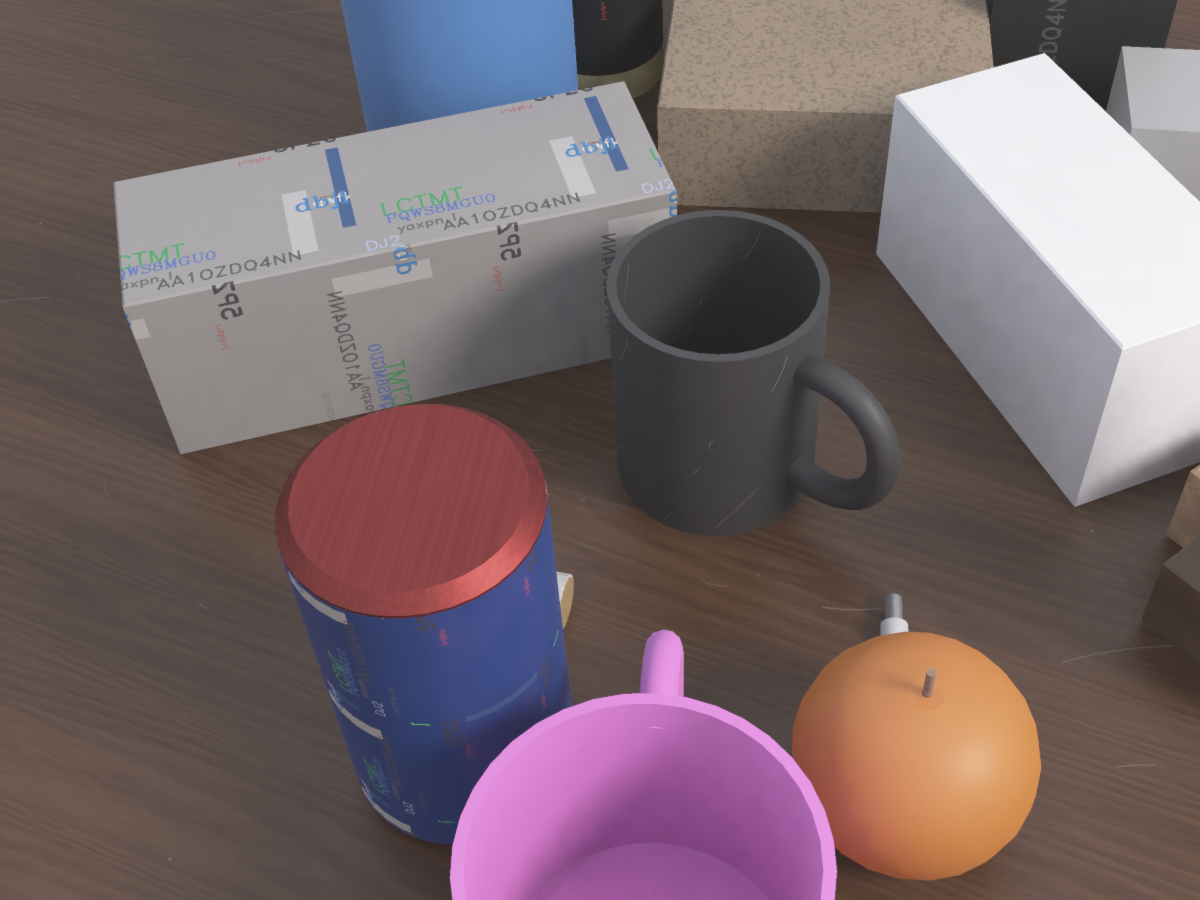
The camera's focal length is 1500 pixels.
What distance separates the box at x=1052, y=269 from the camera? Give it in centimeters.
Along the camera's viewing axis, the box at x=1052, y=269 is 46.8 centimetres out.

Depth estimate for point x=515, y=17, please. Give it in centimeters.
As far as I can tell, point x=515, y=17 is 54.2 centimetres from the camera.

Of the can at x=426, y=600 and the mug at x=644, y=805, which lies nearer to the camera?
Checking the can at x=426, y=600 against the mug at x=644, y=805, the one with less depth is the can.

Which is the more faraway one, point x=307, y=18 or point x=1122, y=12?
Ranking point x=307, y=18 and point x=1122, y=12 by depth, the farther comes out as point x=307, y=18.

How far is point x=107, y=12 from where the picture was taken? Give it in centimeters.
In this image, the depth of point x=107, y=12 is roughly 72.9 centimetres.

What depth does the camera see point x=390, y=401 at? Give it in centimeters.
The distance from the camera to point x=390, y=401 is 54.2 centimetres.

point x=1050, y=781 further than 67 centimetres from cam
Answer yes or no.
no

How far is it from the mug at x=644, y=805 over to the can at x=426, y=600? Give it in centimeters.
Going straight from the mug at x=644, y=805 to the can at x=426, y=600 covers 10.5 centimetres.

